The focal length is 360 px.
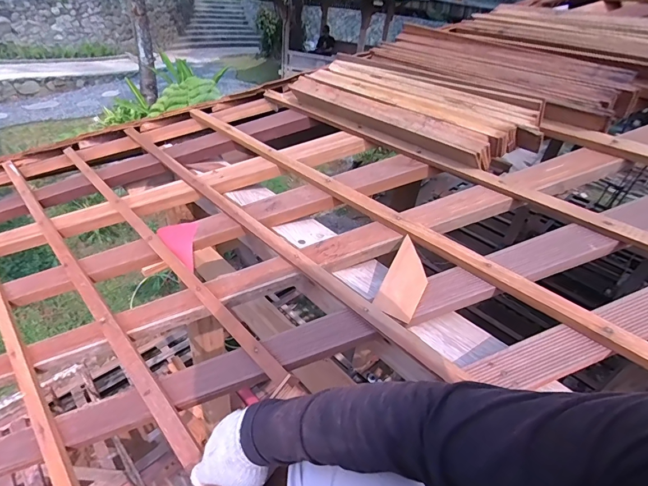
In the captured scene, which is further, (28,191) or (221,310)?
(28,191)

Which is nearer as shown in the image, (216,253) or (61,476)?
(61,476)

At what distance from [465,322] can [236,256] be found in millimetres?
1066

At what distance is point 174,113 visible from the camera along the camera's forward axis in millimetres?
1320

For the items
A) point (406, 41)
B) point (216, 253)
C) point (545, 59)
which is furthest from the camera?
point (216, 253)

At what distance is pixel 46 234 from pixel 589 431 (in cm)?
134.5

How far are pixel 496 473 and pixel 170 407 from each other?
58.5cm

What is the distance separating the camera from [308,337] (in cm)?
71.9

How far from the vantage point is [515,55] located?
949 millimetres

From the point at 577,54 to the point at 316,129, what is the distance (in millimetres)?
689

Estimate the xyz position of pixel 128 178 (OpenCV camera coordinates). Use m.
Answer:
(-0.704, -0.230, 1.273)

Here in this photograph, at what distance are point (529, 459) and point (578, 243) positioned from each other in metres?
0.572

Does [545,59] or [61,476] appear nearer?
[61,476]

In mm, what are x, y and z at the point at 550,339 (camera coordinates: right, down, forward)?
(372, 160, 622)

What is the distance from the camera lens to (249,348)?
702 mm

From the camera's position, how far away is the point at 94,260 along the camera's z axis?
1.001 meters

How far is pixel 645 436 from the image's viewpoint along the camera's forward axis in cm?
21.9

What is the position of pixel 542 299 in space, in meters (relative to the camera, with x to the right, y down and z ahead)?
(0.367, 0.096, 0.634)

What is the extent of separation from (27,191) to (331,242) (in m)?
1.145

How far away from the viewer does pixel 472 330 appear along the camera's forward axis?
2.422ft

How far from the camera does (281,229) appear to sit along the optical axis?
0.953m

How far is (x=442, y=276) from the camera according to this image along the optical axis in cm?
73.3

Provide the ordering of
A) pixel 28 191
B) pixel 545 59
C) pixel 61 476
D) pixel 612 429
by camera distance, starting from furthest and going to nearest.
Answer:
pixel 28 191
pixel 545 59
pixel 61 476
pixel 612 429
